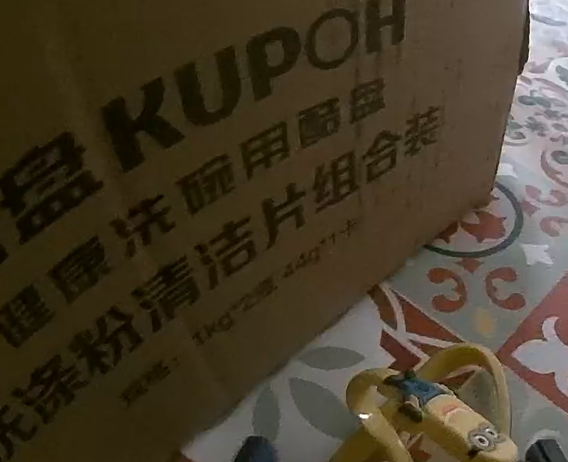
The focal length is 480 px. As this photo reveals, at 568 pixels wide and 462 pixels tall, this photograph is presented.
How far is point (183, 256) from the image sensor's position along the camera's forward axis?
9.3cm

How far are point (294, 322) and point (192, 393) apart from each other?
34 mm

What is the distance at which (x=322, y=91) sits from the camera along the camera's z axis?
3.72 inches

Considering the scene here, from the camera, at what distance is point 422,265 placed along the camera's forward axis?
0.527ft

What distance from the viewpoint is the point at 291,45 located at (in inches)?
3.30

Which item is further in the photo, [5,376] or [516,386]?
[516,386]

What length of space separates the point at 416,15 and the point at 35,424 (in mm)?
117

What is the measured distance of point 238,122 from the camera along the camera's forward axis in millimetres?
86

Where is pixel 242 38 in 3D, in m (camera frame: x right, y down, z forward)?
(-0.008, -0.033, 0.077)

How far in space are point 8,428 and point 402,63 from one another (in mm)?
113

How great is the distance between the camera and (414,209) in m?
0.142

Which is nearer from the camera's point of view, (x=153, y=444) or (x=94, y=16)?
(x=94, y=16)

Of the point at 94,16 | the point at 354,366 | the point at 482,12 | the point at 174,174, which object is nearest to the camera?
the point at 94,16

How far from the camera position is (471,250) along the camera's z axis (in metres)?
0.162

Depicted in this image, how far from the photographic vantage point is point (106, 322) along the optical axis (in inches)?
3.41

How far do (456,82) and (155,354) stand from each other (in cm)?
10.2

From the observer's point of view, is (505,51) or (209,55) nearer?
(209,55)

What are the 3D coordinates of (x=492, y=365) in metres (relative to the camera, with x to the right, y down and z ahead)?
(0.056, 0.036, 0.117)

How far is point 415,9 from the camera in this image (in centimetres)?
9.7

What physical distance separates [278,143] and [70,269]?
45 mm

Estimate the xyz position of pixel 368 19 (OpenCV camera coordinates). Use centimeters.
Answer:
(1.5, -4.4, 9.1)

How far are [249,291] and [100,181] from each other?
4.9 centimetres

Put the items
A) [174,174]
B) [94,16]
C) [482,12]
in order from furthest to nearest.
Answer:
[482,12]
[174,174]
[94,16]
